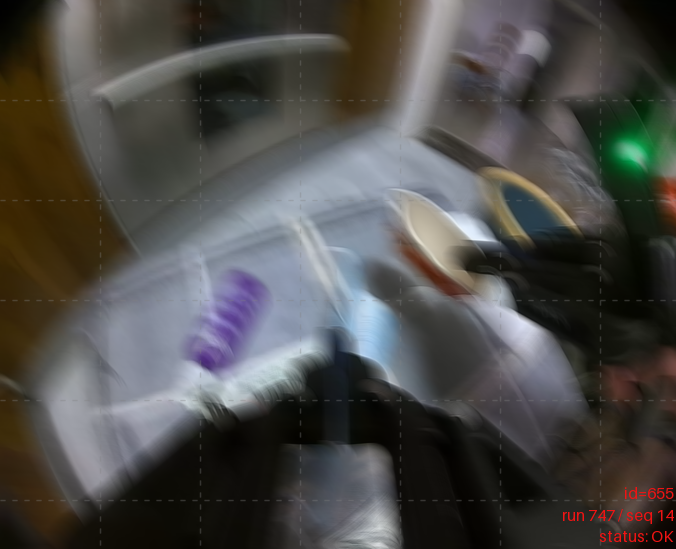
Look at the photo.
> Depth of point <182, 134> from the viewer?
It's roughly 34.9 cm from the lens.
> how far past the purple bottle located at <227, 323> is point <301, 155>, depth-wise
47.9 cm.
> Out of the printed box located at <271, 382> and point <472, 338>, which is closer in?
Should be the printed box located at <271, 382>.
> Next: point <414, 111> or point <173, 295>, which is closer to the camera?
Going with point <173, 295>.
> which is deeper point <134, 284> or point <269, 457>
Point <134, 284> sits farther back.
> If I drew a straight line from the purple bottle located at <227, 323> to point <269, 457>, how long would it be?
16.1 cm or so.
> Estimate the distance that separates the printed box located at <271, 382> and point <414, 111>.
Straight line: 105.9 cm.
